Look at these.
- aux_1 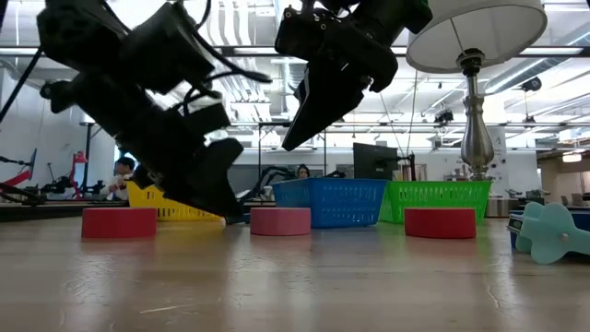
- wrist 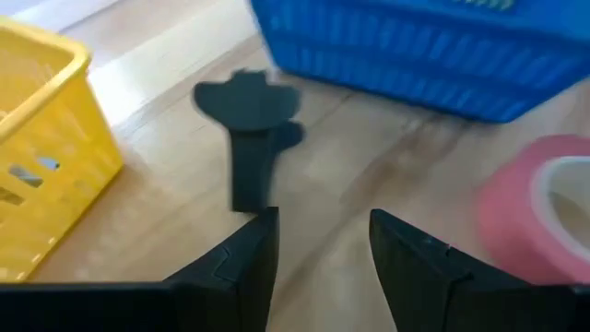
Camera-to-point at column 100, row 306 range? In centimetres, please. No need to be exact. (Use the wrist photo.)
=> 4 cm or so.
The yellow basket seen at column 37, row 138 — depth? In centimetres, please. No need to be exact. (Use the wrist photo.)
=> It's 9 cm away.
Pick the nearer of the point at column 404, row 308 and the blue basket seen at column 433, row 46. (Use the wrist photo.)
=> It looks like the point at column 404, row 308 is nearer.
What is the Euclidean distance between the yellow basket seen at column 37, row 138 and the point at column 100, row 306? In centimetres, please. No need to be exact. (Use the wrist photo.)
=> That's roughly 9 cm.
